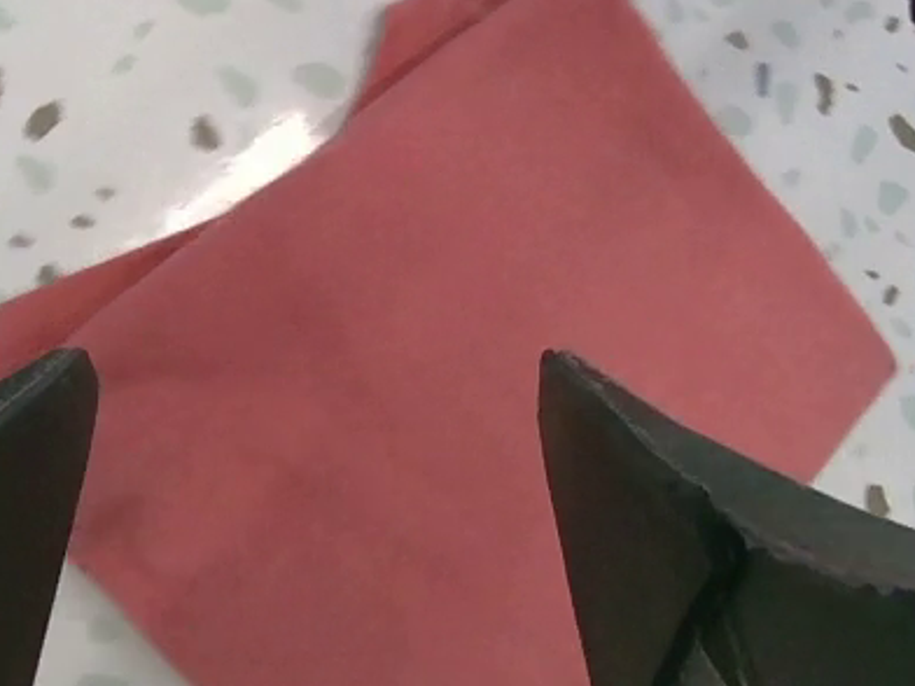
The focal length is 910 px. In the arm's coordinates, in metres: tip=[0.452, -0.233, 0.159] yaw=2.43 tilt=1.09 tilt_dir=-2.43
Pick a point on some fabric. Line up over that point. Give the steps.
Fabric: pixel (313, 512)
Spot straight below the gripper: (197, 396)
Offset right in the picture ≈ 0.039 m
Offset up in the picture ≈ -0.036 m
Picture right, in the arm's axes = (cos(yaw), sin(yaw)) = (cos(2.43), sin(2.43)) = (-0.757, 0.653)
Picture up, in the arm's axes = (-sin(yaw), cos(yaw)) = (-0.653, -0.757)
Move = offset right × picture right + offset up × picture up = 0.039 × (-0.757, 0.653) + (-0.036) × (-0.653, -0.757) = (-0.006, 0.053) m
New position = tip + move = (0.452, -0.233) + (-0.006, 0.053) = (0.446, -0.180) m
Length of the move = √((-0.006)² + 0.053²) = 0.053 m
Already lined up (within 0.02 m)? 0.053 ≥ 0.02, so no
